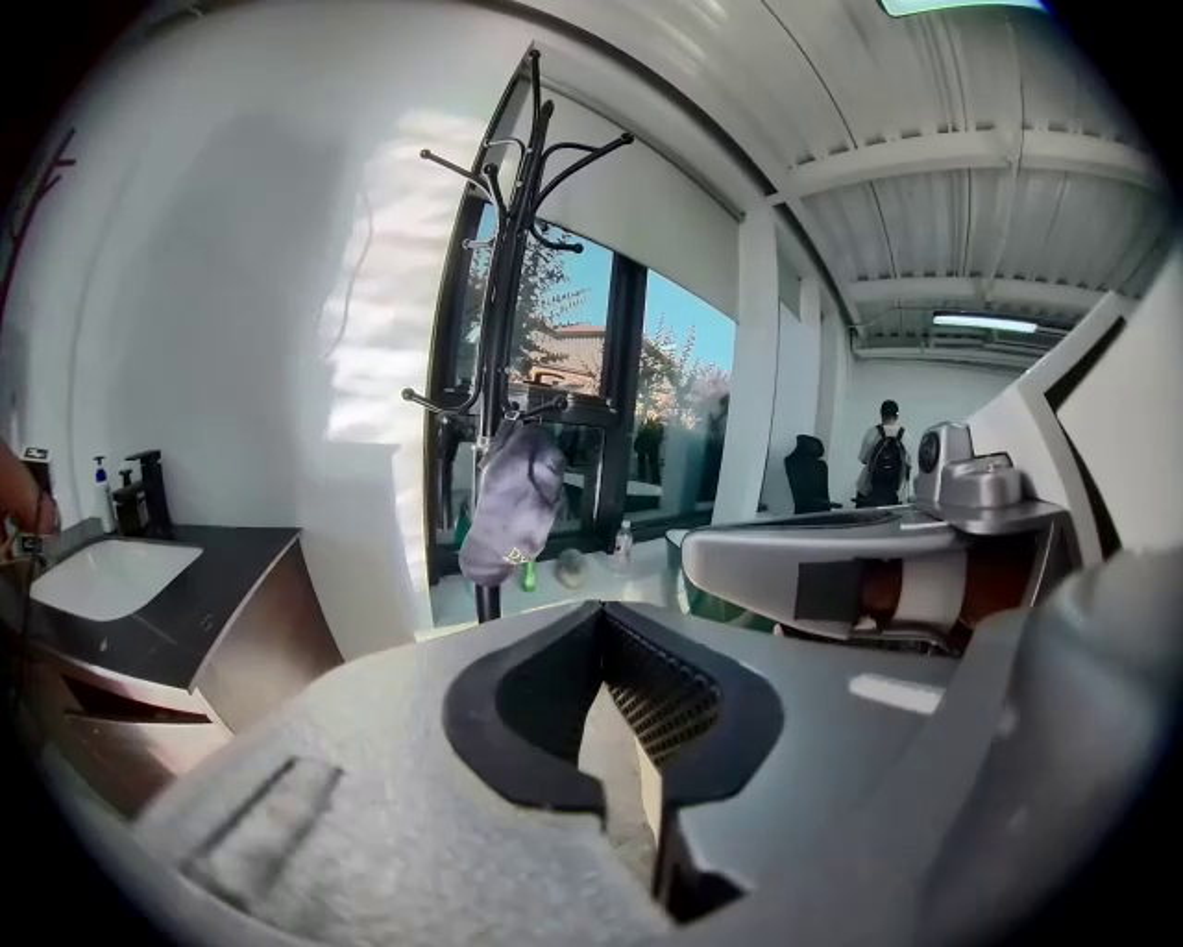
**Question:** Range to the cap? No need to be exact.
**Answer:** roughly 371 mm

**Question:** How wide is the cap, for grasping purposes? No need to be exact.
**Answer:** roughly 109 mm

